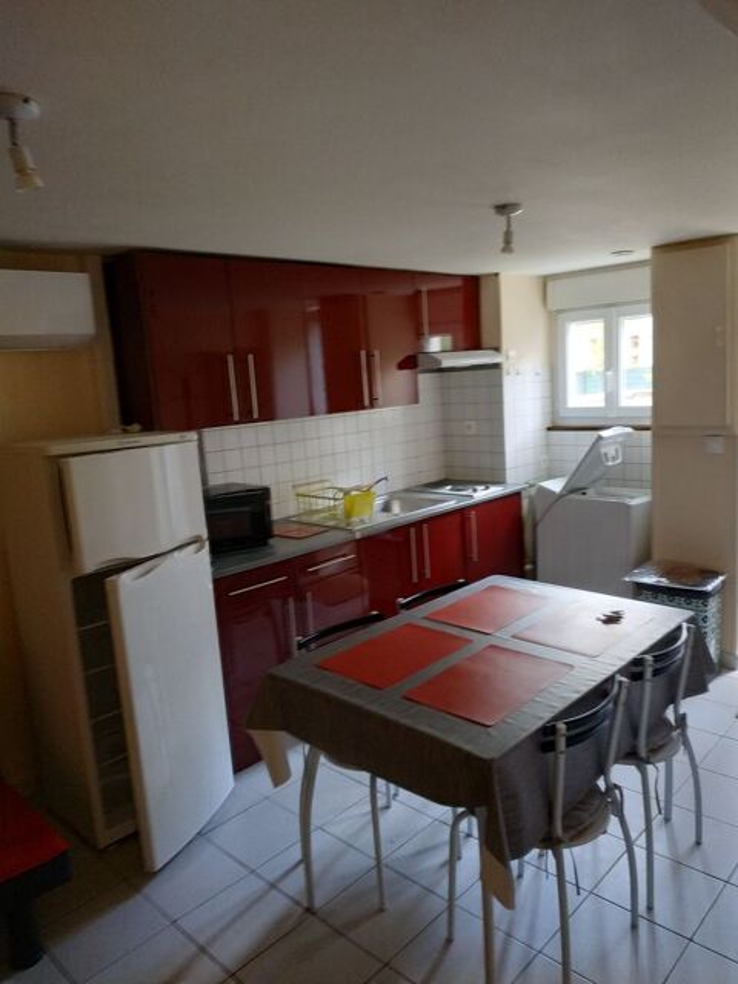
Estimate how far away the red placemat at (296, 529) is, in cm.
335.3
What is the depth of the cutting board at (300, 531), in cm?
335.3
